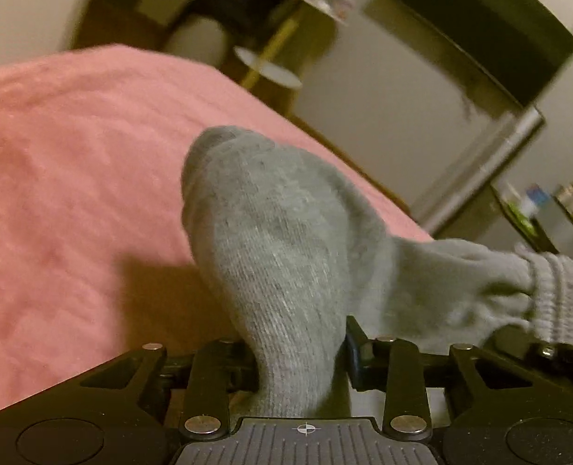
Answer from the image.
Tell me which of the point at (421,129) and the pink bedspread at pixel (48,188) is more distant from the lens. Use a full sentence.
Between the point at (421,129) and the pink bedspread at pixel (48,188), the object deeper in the scene is the point at (421,129).
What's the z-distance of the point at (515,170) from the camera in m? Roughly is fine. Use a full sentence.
The z-distance from the camera to the point at (515,170) is 1.7 m.
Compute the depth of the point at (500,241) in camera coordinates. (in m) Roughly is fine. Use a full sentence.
The estimated depth of the point at (500,241) from the camera is 1.6 m.
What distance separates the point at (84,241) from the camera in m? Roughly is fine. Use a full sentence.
The camera sees the point at (84,241) at a depth of 0.3 m.
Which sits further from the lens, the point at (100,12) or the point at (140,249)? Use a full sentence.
As for the point at (140,249) and the point at (100,12), the farther away is the point at (100,12).
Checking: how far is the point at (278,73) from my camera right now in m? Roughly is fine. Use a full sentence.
The distance from the camera to the point at (278,73) is 1.9 m.
